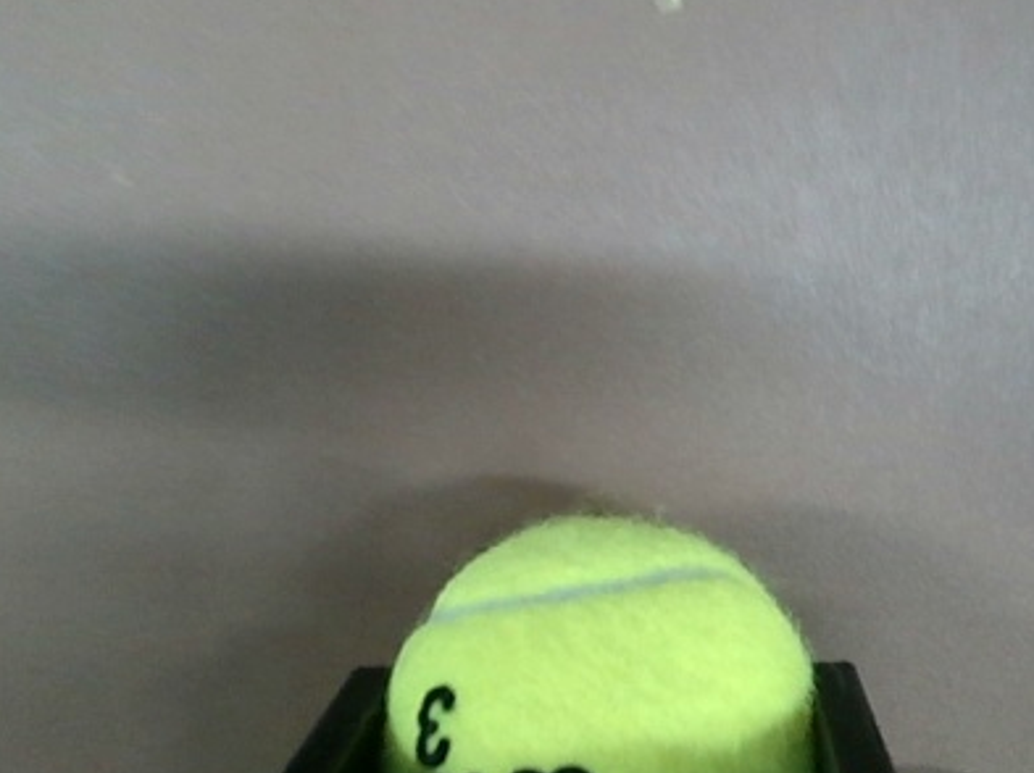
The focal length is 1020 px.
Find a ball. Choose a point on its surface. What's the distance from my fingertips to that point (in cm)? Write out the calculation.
Where the fingertips would meet: at (604, 716), depth ~ 16.4 cm
Ball: at (601, 724), depth ~ 12.3 cm
Forward = object depth - fingertip depth = 12.3 - 16.4 = -4.1 cm
Right of the fingertips ~ 0.2 cm
Down from the fingertips ~ -1.4 cm
Total distance = sqrt(forward**2 + right**2 + down**2) = sqrt((-4.1)**2 + 0.2**2 + (-1.4)**2) = 4.3 cm
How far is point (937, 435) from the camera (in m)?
0.20
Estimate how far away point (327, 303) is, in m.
0.19
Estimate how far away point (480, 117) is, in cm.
18.9
